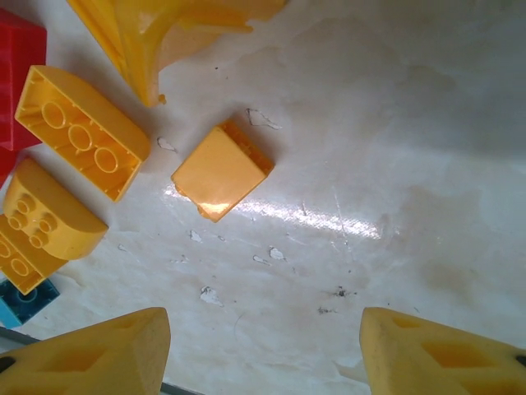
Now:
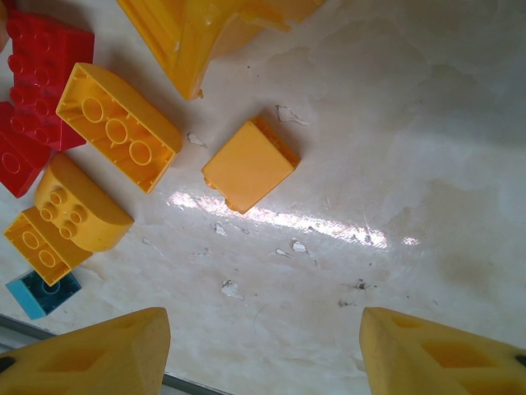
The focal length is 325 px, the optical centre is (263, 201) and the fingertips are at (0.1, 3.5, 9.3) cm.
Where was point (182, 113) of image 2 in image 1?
[150, 117]
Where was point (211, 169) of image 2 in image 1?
[181, 177]
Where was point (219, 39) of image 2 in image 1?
[165, 46]
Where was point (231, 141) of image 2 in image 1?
[199, 148]
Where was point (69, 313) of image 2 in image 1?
[49, 319]
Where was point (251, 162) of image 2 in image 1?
[221, 169]
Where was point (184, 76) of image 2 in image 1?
[137, 83]
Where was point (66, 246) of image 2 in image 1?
[37, 255]
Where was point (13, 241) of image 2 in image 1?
out of view
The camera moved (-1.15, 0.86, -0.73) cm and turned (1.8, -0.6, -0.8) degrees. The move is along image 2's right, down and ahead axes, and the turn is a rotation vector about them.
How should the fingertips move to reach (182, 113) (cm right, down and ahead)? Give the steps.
Same point in image 1: (150, 117)
Lens distortion: small
Without the rotation = (150, 117) rotated by (-1.8, 0.6, 0.8) degrees = (156, 127)
Disparity in x = 156 − 182 = -26 px
Pixels from centre = 156 − 263 = -107 px
Depth = (focal length × move right − pixels from centre × move ahead) / disparity = (325 × (-1.15) − (-107) × (-0.73)) / (-26) = (-373.75 − 78.11) / (-26) = -451.86 / (-26) = 17.4 cm
Right of the camera = (x − centre x) × depth / focal length = (182 − 263) × 17.4 / 325 = -4.3 cm
Down from the camera = (y − centre y) × depth / focal length = (113 − 201) × 17.4 / 325 = -4.7 cm
Offset = (right, down, depth) − fingertips = (-4.3, -4.7, 17.4) − (0.1, 3.5, 9.3) = (-4.4, -8.2, 8.1) cm
Is that point where the fingertips would close? no
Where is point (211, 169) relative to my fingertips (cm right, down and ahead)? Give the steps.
Same point in image 1: (181, 177)
Lens distortion: small
Without the rotation = (181, 177) rotated by (-1.8, 0.6, 0.8) degrees = (185, 186)
Disparity in x = 185 − 211 = -26 px
Pixels from centre = 185 − 263 = -78 px
Depth = (focal length × move right − pixels from centre × move ahead) / disparity = (325 × (-1.15) − (-78) × (-0.73)) / (-26) = (-373.75 − 56.94) / (-26) = -430.69 / (-26) = 16.6 cm
Right of the camera = (x − centre x) × depth / focal length = (211 − 263) × 16.6 / 325 = -2.7 cm
Down from the camera = (y − centre y) × depth / focal length = (169 − 201) × 16.6 / 325 = -1.6 cm
Offset = (right, down, depth) − fingertips = (-2.7, -1.6, 16.6) − (0.1, 3.5, 9.3) = (-2.8, -5.1, 7.3) cm
Is that point where the fingertips would close? no
